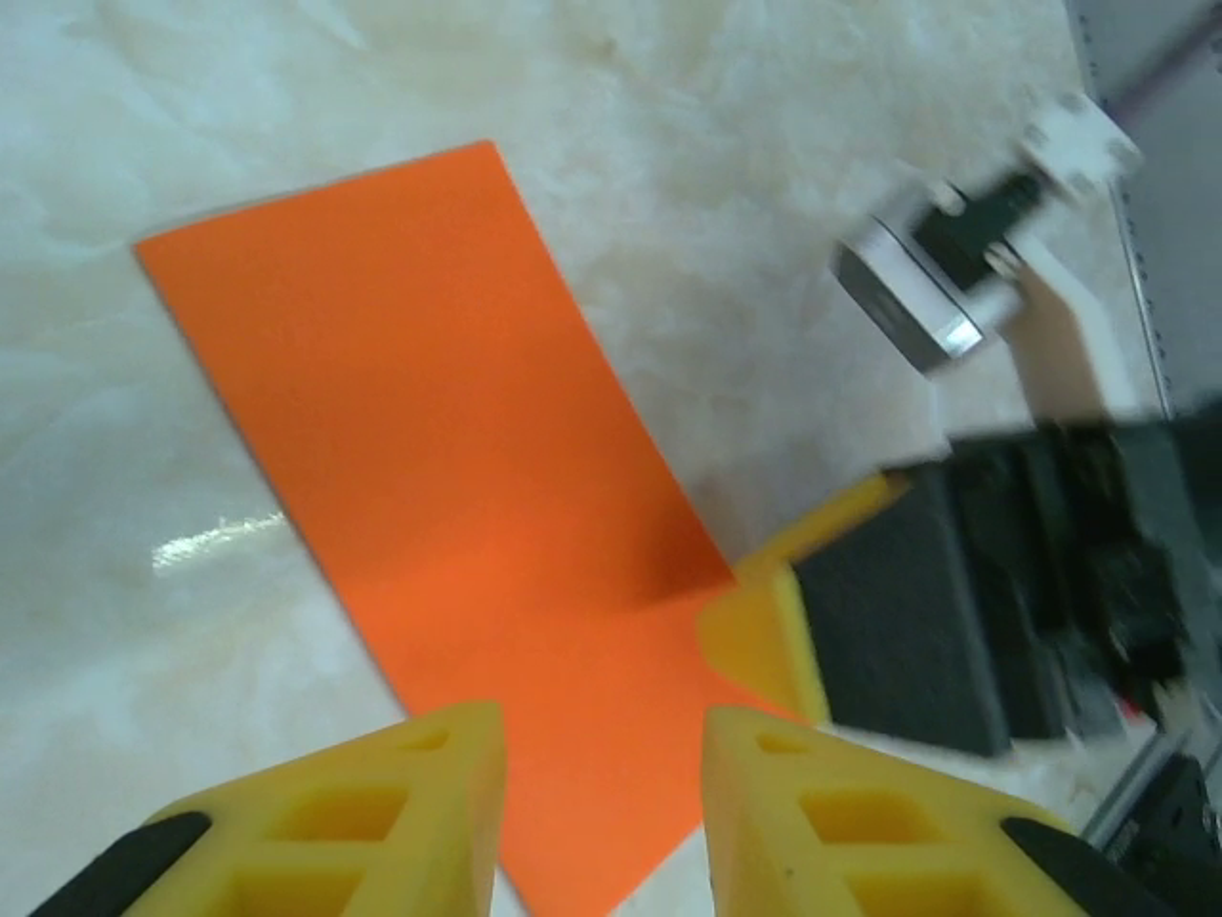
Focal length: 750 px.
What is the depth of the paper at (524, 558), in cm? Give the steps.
Actual size ≈ 20.1 cm
Opposite edges: (311, 193), (687, 836)
Size in pixels = √((687 - 311)² + (836 - 193)²) = 745 px
Distance = focal length × actual size / size in pixels = 750 × 20.1 / 745 = 20.2 cm
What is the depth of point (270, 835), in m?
0.062
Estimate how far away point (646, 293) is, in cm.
23.3
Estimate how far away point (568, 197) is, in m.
0.220
